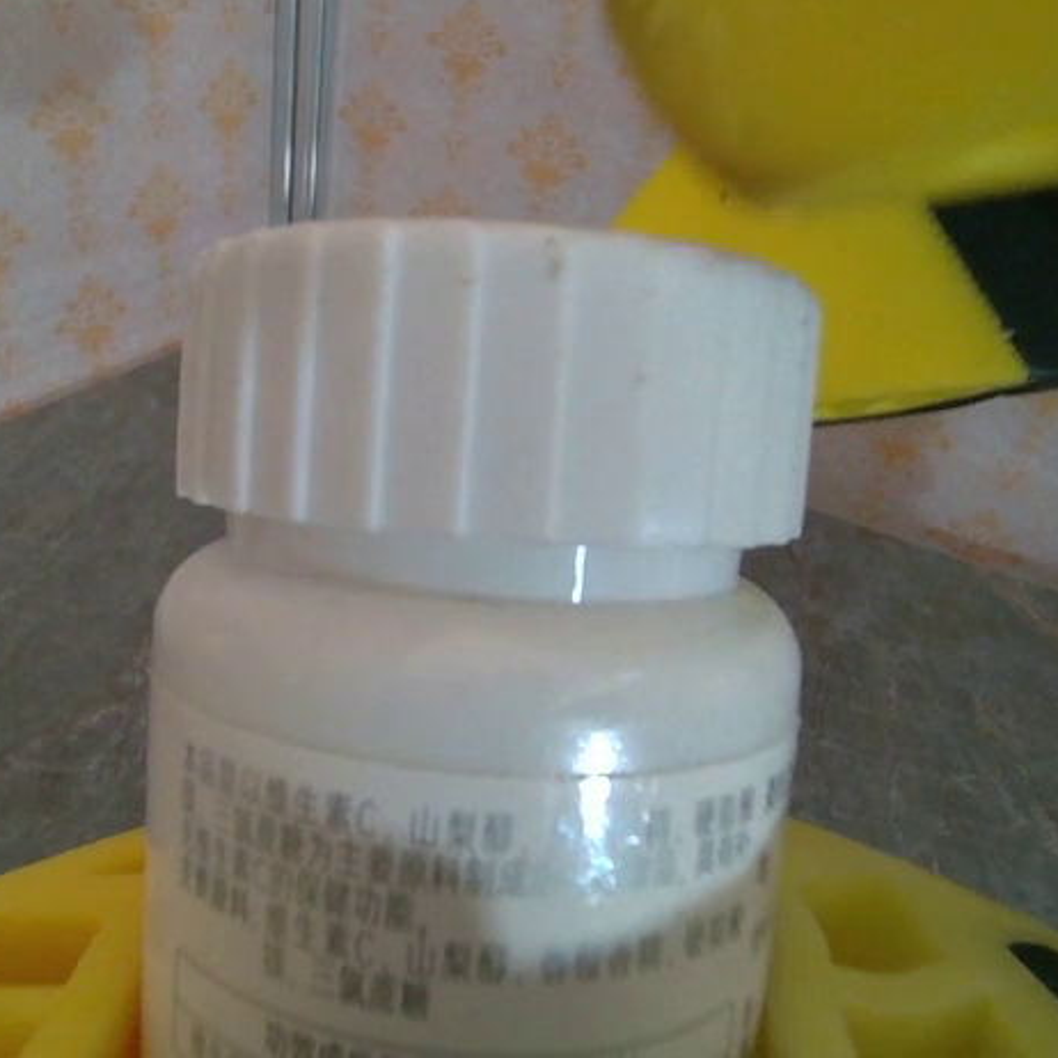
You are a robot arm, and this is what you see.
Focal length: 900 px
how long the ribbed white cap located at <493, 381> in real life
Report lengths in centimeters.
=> 3.6 centimeters
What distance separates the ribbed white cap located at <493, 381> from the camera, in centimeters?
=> 4.2 centimeters
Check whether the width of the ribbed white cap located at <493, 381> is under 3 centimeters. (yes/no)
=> yes
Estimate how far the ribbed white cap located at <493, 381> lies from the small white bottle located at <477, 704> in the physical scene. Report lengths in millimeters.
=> 15 millimeters
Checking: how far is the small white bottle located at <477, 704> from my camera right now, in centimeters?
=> 4.3 centimeters
